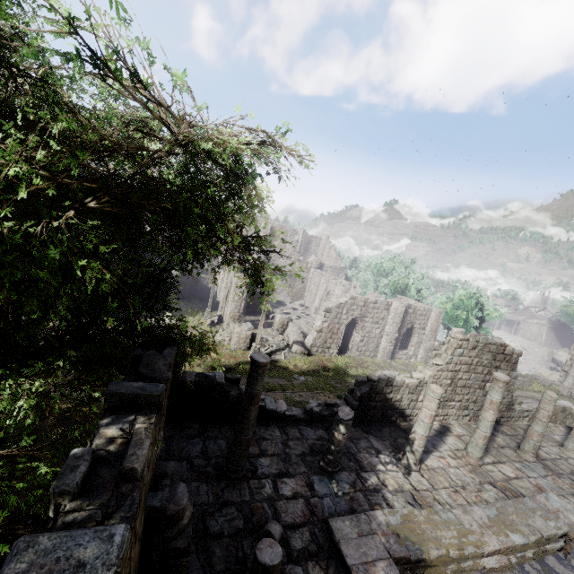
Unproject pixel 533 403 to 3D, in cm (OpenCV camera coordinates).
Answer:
(1505, 710, 1755)

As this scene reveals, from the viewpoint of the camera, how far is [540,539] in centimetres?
894

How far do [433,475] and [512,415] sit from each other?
9422 mm

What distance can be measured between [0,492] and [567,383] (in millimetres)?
43114

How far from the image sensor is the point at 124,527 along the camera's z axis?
248 centimetres

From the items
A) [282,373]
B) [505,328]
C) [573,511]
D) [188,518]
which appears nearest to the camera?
[188,518]

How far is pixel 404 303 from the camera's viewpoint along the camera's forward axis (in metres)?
27.4

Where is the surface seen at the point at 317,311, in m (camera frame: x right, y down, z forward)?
(4.34, 3.57, 41.50)

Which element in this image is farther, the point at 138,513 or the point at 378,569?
the point at 378,569

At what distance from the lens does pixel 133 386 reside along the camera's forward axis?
4578mm

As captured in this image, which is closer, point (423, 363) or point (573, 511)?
point (573, 511)

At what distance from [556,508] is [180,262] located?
15.2 meters

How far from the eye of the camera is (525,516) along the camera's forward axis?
962 cm

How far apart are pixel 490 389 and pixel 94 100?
1535 centimetres

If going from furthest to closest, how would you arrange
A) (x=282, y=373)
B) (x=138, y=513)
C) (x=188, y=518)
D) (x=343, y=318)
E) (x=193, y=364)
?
(x=343, y=318), (x=282, y=373), (x=193, y=364), (x=188, y=518), (x=138, y=513)

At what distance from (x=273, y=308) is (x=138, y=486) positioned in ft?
108

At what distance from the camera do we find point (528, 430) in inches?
527

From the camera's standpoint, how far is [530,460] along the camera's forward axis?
43.3 feet

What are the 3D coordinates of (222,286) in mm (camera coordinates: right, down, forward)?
(-7352, -51, 32906)

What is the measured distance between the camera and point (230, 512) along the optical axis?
789 cm

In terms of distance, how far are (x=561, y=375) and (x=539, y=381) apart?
107 inches

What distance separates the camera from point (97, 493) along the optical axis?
2.99 metres

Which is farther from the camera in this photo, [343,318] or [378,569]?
[343,318]
